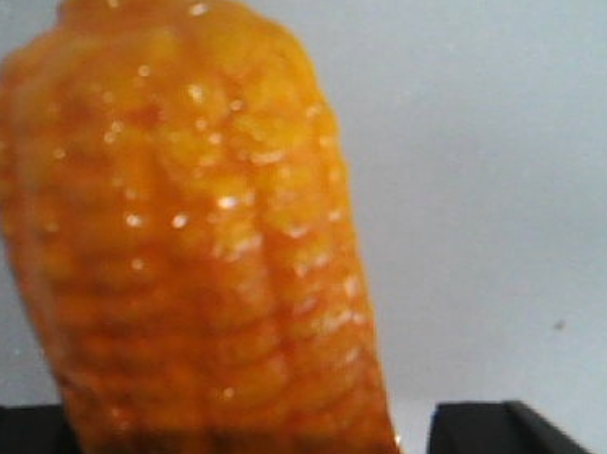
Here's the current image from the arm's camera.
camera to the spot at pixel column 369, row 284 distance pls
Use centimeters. Its depth is about 13.6 centimeters.
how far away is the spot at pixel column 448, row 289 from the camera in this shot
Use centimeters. Looks like 13.8 centimeters.
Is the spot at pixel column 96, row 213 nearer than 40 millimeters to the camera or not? no
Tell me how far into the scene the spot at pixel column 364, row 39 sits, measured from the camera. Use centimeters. The spot at pixel column 364, row 39 sits about 12.9 centimeters away.
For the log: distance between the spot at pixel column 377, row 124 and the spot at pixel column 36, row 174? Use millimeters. I get 65 millimeters.
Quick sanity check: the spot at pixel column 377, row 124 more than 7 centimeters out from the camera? yes
